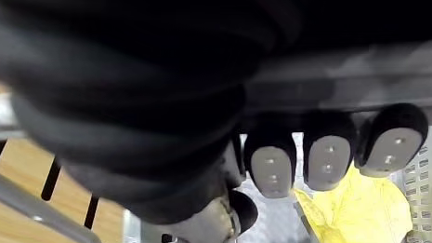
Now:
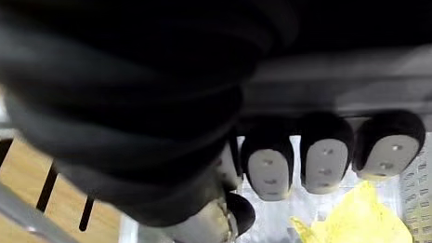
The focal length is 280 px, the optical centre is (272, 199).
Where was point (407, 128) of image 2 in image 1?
on the gripper
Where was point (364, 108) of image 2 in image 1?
on the gripper
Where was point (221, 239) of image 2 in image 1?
on the gripper
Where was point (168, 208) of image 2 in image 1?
on the gripper
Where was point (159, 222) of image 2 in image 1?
on the gripper
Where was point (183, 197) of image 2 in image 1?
on the gripper
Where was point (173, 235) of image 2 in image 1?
on the gripper
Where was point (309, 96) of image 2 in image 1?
on the gripper
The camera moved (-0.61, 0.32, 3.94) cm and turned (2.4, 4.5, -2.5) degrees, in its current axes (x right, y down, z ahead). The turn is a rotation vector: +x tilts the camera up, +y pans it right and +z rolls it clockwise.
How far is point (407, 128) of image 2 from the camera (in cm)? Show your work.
In image 1: it moves with the camera, so can't triangulate
Estimated depth ≈ 7.8 cm
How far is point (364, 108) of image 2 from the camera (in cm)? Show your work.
In image 1: it moves with the camera, so can't triangulate
Estimated depth ≈ 8.0 cm
